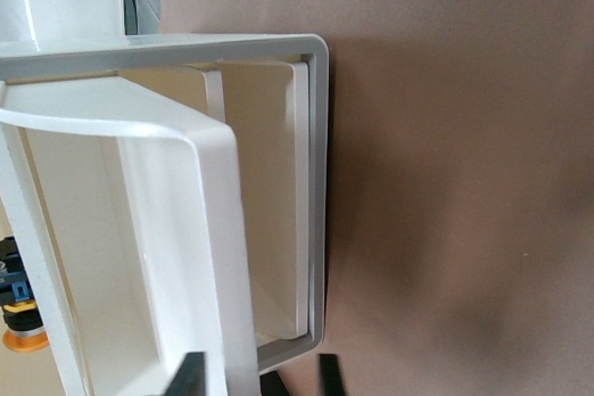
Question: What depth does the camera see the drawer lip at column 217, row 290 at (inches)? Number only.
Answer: 5.5

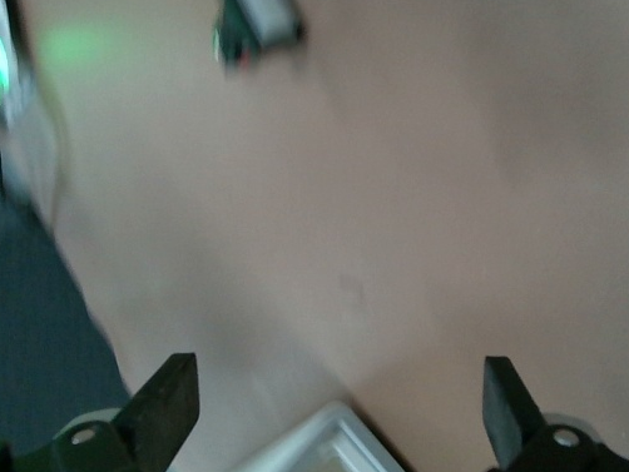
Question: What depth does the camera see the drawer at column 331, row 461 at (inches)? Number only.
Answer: 13.8

